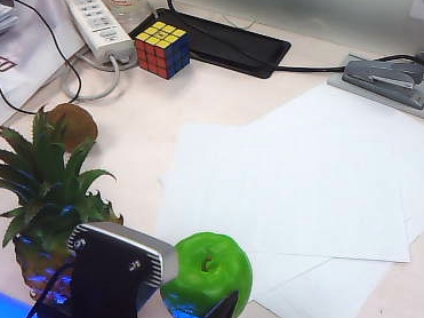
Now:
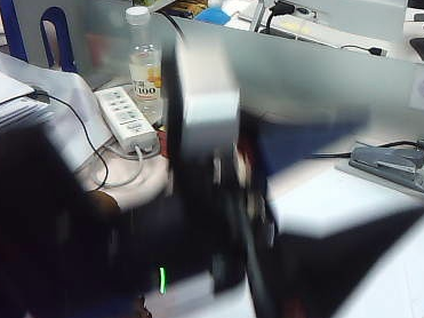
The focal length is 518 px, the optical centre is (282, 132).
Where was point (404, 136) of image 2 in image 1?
[402, 50]
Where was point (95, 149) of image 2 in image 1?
[66, 58]
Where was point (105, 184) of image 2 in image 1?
[79, 97]
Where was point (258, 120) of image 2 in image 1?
moved
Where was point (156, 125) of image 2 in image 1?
[132, 33]
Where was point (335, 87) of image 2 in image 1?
out of view
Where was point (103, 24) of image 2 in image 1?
out of view
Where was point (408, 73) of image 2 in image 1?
out of view
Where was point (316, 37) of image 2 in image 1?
out of view
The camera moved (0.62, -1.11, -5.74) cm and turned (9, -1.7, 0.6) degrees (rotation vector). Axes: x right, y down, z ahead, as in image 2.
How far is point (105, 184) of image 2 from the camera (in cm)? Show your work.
Match in image 1: (79, 97)
Lens distortion: small
Without the rotation = (79, 97) rotated by (-9, 1.7, -0.6) degrees = (96, 181)
Parallax in x = 96 - 105 = -9 px, too small to triangulate
Estimated depth ≈ 84.0 cm
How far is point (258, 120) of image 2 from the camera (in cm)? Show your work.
Match in image 1: it moved, so can't triangulate
Estimated depth ≈ 30.8 cm
